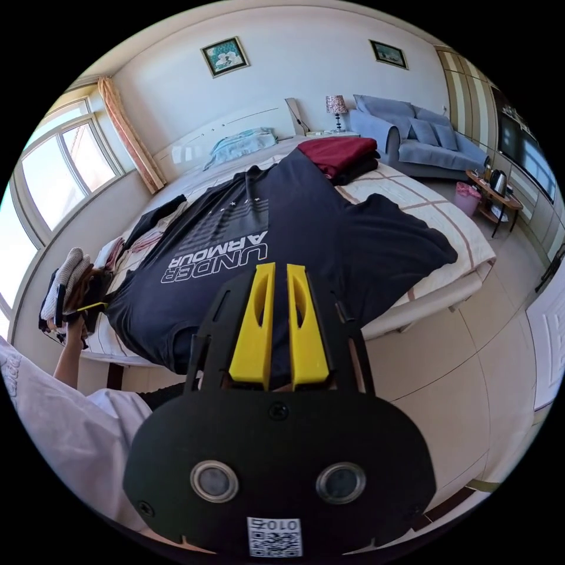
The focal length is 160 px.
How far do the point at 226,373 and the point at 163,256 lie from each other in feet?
1.728

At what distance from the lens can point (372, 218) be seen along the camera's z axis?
27.3 centimetres

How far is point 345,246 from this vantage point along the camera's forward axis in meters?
0.260

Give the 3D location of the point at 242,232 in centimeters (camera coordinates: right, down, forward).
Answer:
(-9.1, -13.0, 37.0)

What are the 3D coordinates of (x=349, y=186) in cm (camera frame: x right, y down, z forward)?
(19.2, -28.3, 39.3)

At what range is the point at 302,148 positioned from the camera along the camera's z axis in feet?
1.751

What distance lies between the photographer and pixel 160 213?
1.751 feet

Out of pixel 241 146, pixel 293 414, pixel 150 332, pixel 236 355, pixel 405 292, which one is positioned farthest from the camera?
pixel 241 146

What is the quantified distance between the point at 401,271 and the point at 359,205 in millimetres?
162

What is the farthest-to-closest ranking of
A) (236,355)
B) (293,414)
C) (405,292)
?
(405,292) → (236,355) → (293,414)

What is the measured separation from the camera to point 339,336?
0.236 ft

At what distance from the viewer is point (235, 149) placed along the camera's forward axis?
1334 mm

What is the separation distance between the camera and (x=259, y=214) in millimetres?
405

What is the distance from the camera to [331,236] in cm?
28.0

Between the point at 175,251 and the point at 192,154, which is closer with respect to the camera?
the point at 175,251

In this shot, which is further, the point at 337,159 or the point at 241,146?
the point at 241,146

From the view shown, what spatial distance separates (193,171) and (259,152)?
3.341ft

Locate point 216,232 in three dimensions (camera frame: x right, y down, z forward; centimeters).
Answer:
(-17.5, -14.8, 40.8)

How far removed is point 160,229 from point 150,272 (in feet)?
0.787

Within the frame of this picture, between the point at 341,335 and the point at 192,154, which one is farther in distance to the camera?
the point at 192,154

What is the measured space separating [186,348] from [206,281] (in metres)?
0.151

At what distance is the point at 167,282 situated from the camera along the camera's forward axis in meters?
0.354

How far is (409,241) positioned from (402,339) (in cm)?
66.3
